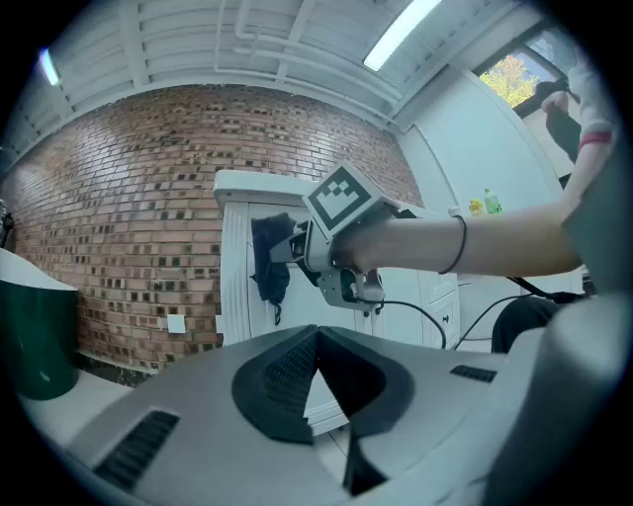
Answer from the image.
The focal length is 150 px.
[request] Camera distance of the cloth @ (269, 262) (centimeters)?
[reply] 24.8 cm
[request] From the camera's point of view, is the point at (370, 329) more than 20 cm away? Return a boolean.
[reply] True
[request] Identify whichever of the point at (314, 177) and the point at (297, 281) lies farther from the camera.
[reply] The point at (314, 177)
[request] nearer the camera? the point at (254, 179) or the point at (305, 139)
[reply] The point at (254, 179)
[request] Along the viewing direction, how far away is the point at (352, 146) (centimeters)?
[reply] 142.8 cm
